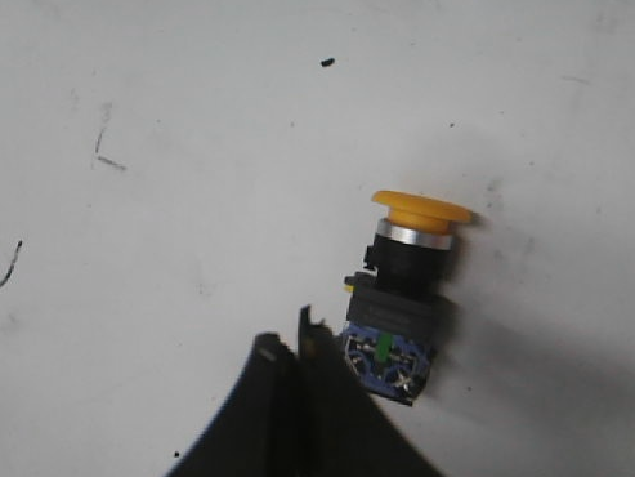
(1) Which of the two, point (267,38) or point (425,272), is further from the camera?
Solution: Point (267,38) is the more distant one.
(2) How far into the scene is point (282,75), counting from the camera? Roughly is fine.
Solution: Maybe 28 centimetres.
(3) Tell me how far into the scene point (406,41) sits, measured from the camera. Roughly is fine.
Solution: 27 centimetres.
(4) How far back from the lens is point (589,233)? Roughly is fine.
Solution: Point (589,233) sits about 25 centimetres away.
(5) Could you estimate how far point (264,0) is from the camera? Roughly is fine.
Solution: Roughly 28 centimetres from the viewpoint.
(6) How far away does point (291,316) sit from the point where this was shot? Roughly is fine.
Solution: The depth is 28 centimetres.
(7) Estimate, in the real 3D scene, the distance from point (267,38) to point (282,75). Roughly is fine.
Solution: Close to 2 centimetres.
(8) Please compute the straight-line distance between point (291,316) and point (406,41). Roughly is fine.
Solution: It's about 13 centimetres.
